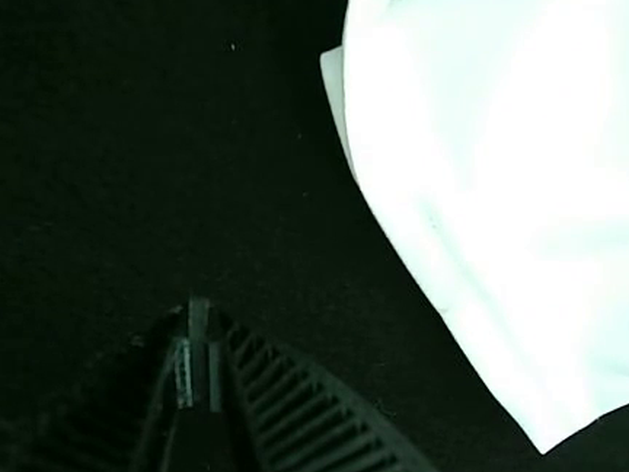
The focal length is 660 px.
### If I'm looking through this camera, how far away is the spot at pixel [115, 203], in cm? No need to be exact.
Close to 17 cm.

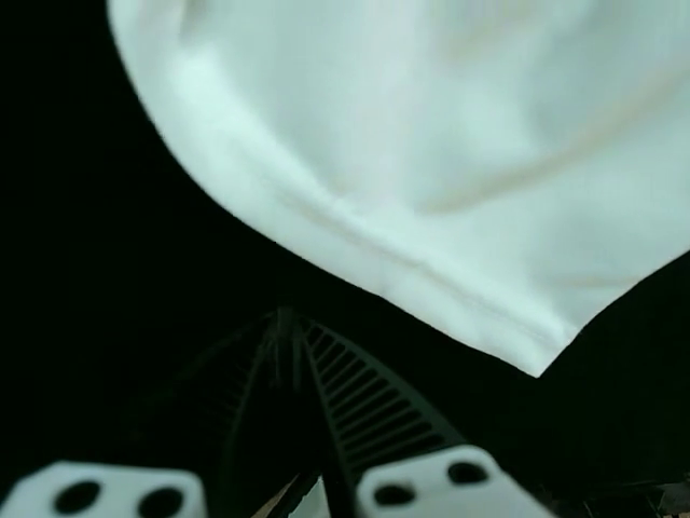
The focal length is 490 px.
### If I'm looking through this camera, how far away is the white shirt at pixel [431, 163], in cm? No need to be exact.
Close to 13 cm.

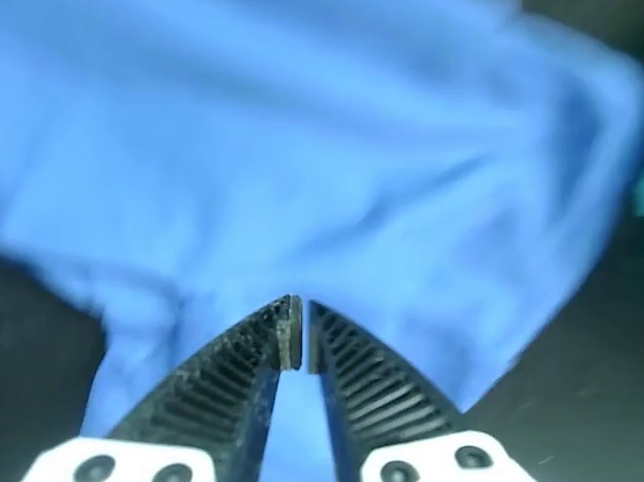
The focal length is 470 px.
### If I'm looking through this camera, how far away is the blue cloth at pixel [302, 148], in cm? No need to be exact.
Close to 19 cm.

